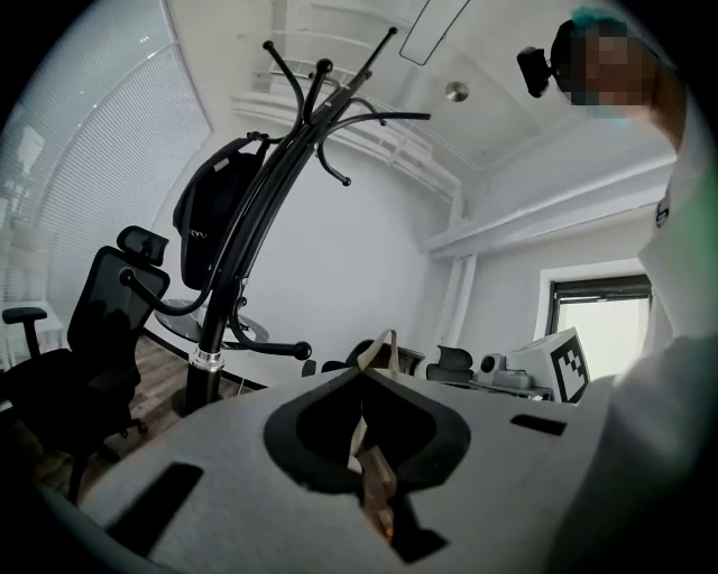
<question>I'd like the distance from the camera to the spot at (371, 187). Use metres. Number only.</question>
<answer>1.81</answer>
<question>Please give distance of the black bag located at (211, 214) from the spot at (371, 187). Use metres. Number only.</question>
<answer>1.91</answer>
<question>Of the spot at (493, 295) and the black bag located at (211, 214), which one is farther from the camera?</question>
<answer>spot at (493, 295)</answer>
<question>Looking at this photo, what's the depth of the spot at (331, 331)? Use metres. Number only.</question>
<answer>1.59</answer>
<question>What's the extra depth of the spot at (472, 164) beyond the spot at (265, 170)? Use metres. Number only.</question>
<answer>1.35</answer>
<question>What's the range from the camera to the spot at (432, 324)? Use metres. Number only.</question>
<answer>1.85</answer>
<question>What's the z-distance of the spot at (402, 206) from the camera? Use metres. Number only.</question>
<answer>1.88</answer>
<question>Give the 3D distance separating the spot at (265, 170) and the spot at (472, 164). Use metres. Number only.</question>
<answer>2.38</answer>
